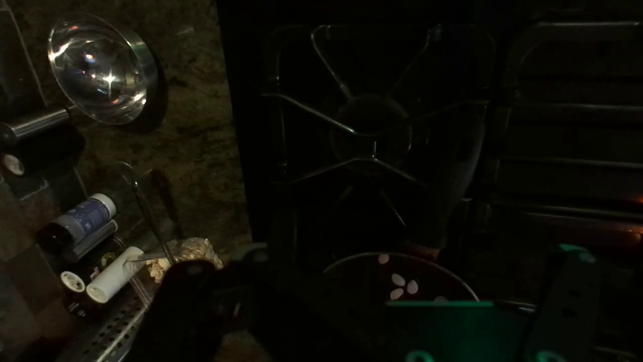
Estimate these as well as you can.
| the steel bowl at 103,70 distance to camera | 0.434 m |
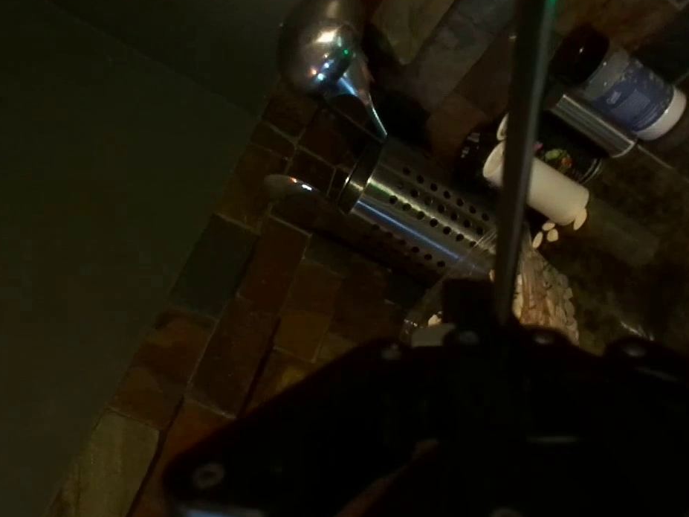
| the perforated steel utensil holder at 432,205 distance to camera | 0.507 m |
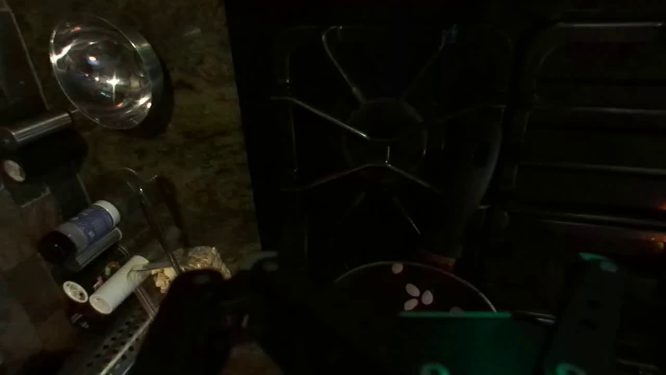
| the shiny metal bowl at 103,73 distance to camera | 0.432 m |
